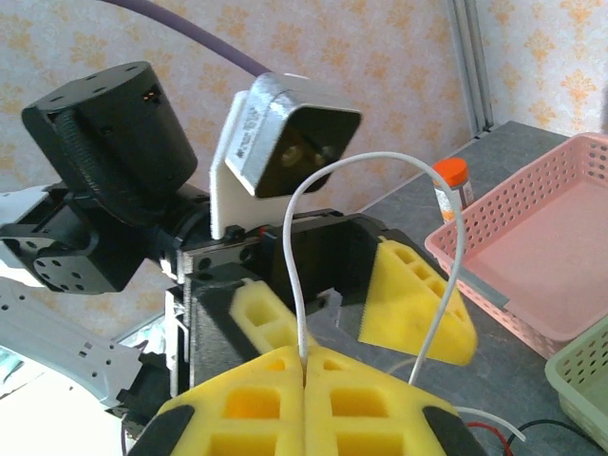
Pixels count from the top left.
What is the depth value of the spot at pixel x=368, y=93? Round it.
73 cm

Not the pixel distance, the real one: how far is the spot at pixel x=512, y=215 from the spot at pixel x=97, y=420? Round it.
74 cm

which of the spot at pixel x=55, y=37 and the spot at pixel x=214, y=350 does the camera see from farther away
the spot at pixel x=55, y=37

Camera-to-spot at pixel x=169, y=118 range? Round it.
19 cm

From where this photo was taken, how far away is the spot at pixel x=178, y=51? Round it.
59 cm

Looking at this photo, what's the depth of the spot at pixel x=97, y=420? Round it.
62 cm

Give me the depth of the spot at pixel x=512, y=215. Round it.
54 cm

